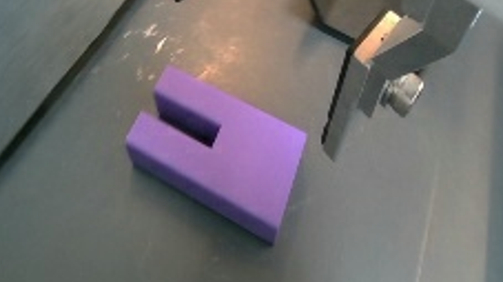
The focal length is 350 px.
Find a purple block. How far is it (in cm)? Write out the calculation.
Pixel: (227, 154)
Edges: (140, 114), (289, 188)
Span in pixels = sqrt((289 - 140)^2 + (188 - 114)^2) = 166 px
Real span ≈ 9.8 cm
Depth = focal length * real span / span in pixels = 350 * 9.8 / 166 = 20.7 cm
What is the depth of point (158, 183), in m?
0.221
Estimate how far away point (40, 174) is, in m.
0.223
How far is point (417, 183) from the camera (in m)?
0.223
